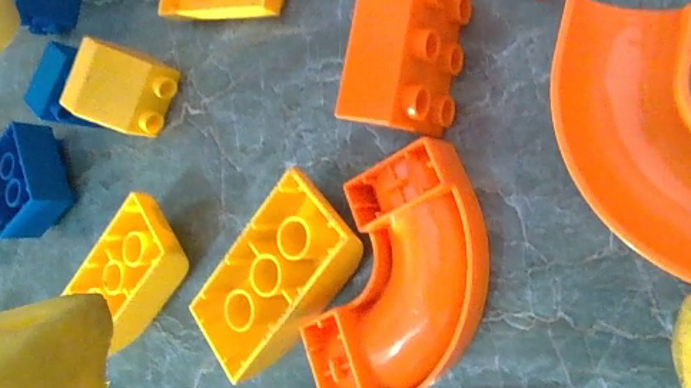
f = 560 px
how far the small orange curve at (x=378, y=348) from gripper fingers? 7.6 centimeters.
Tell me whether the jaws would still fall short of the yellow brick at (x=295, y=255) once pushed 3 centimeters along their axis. Yes.
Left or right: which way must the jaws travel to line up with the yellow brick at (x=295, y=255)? Left.
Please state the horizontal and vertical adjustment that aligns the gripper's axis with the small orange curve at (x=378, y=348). Left by 0.4 centimeters, down by 6.0 centimeters.
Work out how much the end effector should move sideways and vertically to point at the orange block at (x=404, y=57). Right by 0.3 centimeters, up by 1.9 centimeters.
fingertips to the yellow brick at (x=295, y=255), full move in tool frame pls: Left by 3.0 centimeters, down by 4.2 centimeters, forward by 6.6 centimeters.
